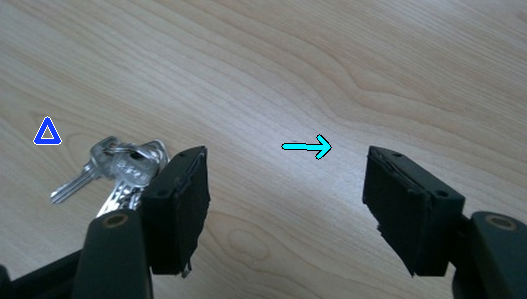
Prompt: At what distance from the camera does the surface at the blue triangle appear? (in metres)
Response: Depth: 0.172 m.

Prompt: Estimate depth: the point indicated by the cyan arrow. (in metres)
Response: That's 0.167 m.

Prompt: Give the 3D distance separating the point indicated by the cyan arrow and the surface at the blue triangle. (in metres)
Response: It's about 0.179 m.

